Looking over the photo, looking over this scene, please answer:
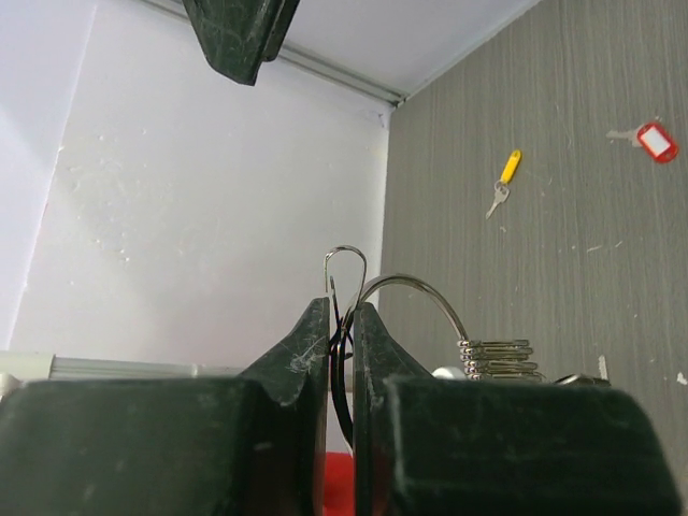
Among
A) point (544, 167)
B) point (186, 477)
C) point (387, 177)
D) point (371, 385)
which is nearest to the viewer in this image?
point (186, 477)

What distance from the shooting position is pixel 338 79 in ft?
2.87

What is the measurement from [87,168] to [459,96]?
0.61m

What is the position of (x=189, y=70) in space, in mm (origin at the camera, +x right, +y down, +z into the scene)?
(-273, -333, 736)

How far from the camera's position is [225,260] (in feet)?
2.38

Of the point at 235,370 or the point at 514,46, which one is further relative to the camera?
the point at 514,46

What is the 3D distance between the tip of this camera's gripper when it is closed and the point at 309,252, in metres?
0.66

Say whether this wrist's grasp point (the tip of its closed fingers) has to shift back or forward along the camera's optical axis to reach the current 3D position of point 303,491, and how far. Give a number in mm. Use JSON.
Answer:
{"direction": "back", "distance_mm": 82}

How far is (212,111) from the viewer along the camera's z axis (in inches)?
29.41

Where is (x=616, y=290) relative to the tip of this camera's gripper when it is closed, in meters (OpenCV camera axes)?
(0.287, 0.016, 0.287)

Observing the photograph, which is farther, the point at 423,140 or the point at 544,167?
the point at 423,140

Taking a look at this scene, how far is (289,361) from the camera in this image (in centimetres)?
8.8

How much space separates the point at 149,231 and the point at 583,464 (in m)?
0.72

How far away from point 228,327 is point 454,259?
1.280 feet

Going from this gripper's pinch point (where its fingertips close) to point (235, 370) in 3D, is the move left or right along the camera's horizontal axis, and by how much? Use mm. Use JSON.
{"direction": "left", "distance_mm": 118}

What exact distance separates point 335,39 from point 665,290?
2.217ft

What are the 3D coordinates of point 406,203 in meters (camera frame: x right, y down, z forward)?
(0.118, -0.106, 0.800)

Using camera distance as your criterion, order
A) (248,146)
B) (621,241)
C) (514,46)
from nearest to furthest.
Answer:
(621,241), (514,46), (248,146)

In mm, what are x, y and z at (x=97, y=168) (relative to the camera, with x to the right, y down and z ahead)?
(-384, -142, 648)

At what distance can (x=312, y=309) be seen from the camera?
13.1 centimetres

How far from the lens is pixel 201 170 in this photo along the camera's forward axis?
725 mm

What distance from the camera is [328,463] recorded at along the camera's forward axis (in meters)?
0.42

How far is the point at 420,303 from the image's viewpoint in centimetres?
71.3

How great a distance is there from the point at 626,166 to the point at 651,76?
0.10 meters

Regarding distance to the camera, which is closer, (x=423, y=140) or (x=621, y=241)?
(x=621, y=241)

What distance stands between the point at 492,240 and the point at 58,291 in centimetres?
63.0

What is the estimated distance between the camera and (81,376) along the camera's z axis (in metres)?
0.38
